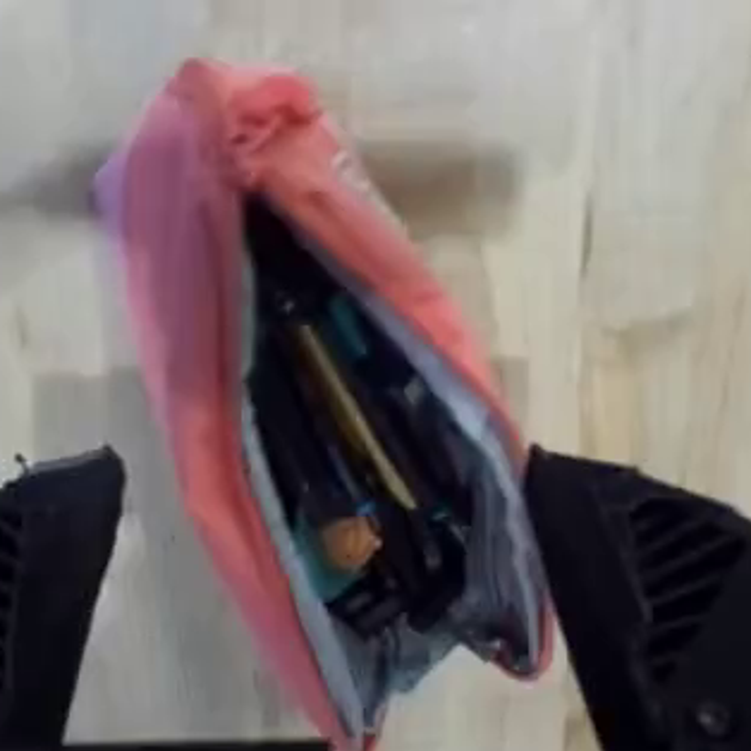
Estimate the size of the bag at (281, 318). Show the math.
Real span: about 22.0 cm
Edges: (170, 81), (442, 657)
Apparent span = sqrt((442 - 170)^2 + (657 - 81)^2) = 637 px
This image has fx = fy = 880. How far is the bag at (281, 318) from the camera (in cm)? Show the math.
Distance from the camera = focal length * real span / apparent span = 880 * 22.0 / 637 = 30.4 cm
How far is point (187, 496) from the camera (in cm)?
26.9
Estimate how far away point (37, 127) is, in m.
0.29
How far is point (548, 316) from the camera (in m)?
0.34
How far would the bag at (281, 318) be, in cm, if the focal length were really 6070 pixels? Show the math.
Distance from the camera = focal length * real span / apparent span = 6070 * 22.0 / 637 = 209.6 cm
